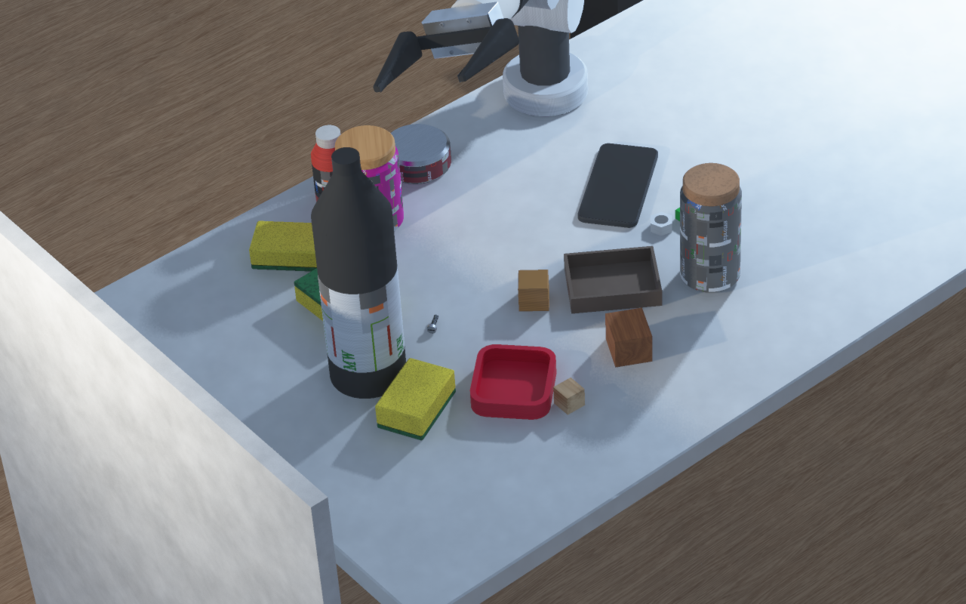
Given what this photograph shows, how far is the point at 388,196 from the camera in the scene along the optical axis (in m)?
3.078

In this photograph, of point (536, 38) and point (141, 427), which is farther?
point (536, 38)

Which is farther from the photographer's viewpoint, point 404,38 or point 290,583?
point 404,38

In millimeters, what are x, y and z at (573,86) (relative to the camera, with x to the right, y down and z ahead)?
(115, -273, 3271)

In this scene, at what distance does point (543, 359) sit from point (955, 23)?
844 millimetres

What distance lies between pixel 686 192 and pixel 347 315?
1.372 feet

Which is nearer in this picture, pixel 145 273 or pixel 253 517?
pixel 253 517

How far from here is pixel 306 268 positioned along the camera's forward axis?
3.072 meters

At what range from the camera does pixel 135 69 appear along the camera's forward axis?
4793 mm

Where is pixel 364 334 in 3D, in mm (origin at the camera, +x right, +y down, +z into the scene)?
(-131, 35, 2839)

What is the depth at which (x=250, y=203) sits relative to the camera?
14.682 feet

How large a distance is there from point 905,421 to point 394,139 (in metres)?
1.158

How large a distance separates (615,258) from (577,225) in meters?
0.089

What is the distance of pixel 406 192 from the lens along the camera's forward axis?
318.1 cm

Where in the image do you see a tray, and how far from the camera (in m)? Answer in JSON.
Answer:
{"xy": [613, 279], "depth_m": 3.033}

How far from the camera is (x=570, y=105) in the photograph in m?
3.279

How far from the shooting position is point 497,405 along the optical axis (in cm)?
285.7

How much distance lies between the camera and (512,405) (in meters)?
2.853
